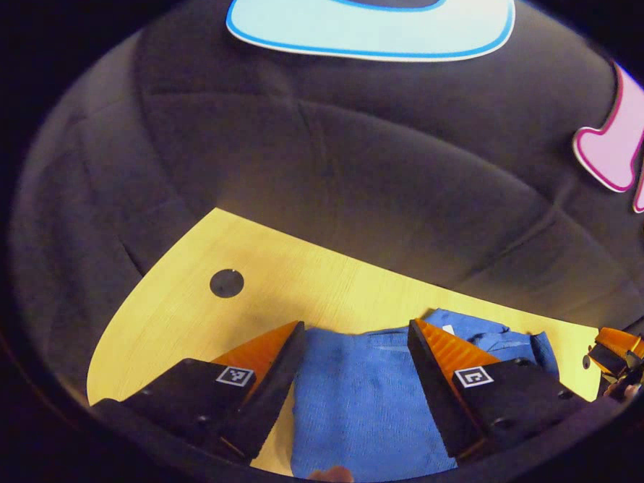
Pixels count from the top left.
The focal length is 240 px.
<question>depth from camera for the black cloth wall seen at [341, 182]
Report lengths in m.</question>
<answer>0.275</answer>
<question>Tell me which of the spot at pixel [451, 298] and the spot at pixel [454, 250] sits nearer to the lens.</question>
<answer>spot at pixel [454, 250]</answer>
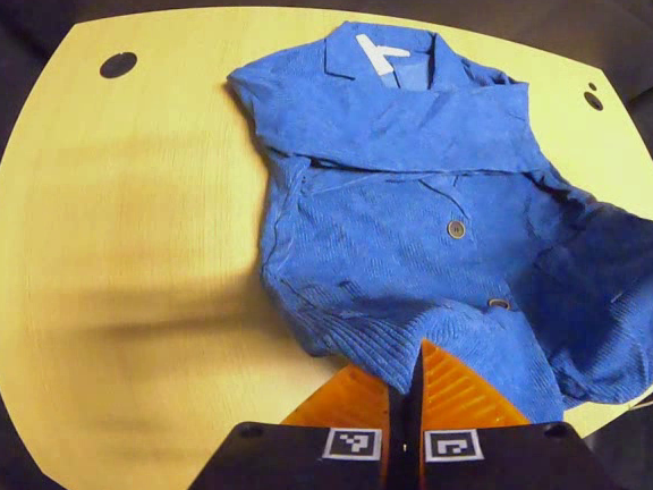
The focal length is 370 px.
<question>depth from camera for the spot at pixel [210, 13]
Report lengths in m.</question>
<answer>0.455</answer>
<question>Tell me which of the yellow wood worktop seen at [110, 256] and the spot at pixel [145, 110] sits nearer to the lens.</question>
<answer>yellow wood worktop seen at [110, 256]</answer>
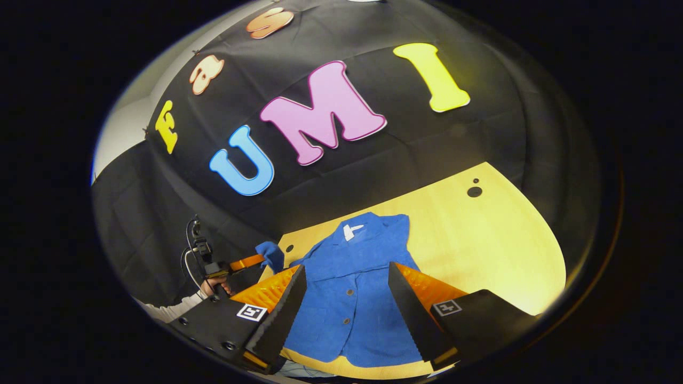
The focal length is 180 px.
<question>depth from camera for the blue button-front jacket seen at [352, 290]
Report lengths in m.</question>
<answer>0.418</answer>
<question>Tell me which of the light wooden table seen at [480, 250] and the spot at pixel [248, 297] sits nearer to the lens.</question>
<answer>spot at pixel [248, 297]</answer>
